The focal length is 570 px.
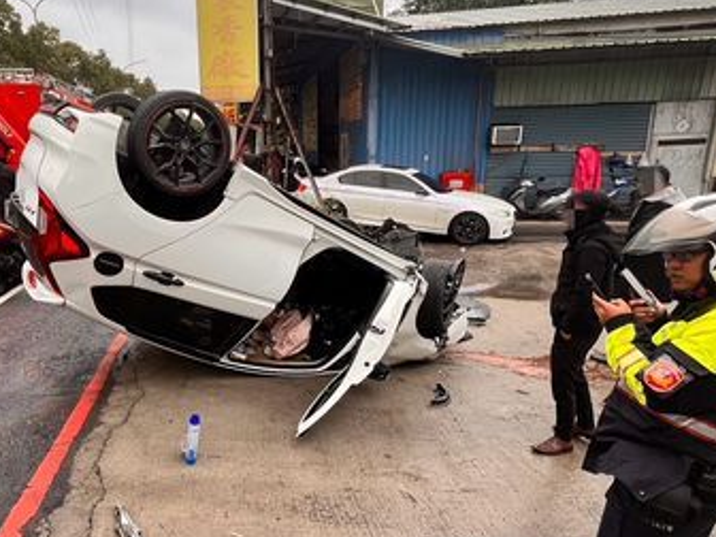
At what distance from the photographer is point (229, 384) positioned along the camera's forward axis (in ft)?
13.9

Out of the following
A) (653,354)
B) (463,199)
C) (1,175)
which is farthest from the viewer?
(463,199)

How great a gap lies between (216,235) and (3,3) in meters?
33.3

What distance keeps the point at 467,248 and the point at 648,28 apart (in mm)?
7561

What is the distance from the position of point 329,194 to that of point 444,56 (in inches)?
232

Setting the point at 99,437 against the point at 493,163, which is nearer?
the point at 99,437

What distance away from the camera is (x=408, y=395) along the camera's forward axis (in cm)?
429

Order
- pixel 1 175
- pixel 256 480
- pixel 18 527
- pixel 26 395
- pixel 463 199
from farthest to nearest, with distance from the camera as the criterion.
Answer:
pixel 463 199 > pixel 1 175 > pixel 26 395 > pixel 256 480 > pixel 18 527

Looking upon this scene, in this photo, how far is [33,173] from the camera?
3179mm

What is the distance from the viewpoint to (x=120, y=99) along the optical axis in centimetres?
367

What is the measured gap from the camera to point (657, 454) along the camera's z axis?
6.03ft

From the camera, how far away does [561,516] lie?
304 cm

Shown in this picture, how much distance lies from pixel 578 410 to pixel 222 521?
2384mm

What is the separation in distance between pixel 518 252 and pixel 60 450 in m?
8.91

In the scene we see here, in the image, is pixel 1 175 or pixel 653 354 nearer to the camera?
pixel 653 354

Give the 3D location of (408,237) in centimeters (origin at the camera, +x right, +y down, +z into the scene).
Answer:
(36, -24, 473)

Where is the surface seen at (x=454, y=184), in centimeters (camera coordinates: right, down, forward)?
(209, -193, 1381)

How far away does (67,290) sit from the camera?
3.30 meters

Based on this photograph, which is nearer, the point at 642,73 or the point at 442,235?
the point at 442,235

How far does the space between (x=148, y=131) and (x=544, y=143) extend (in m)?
13.5

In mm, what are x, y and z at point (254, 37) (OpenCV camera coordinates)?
(-1909, -4117, 10070)

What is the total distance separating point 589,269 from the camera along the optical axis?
11.6 feet

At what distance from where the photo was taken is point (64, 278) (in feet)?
10.6
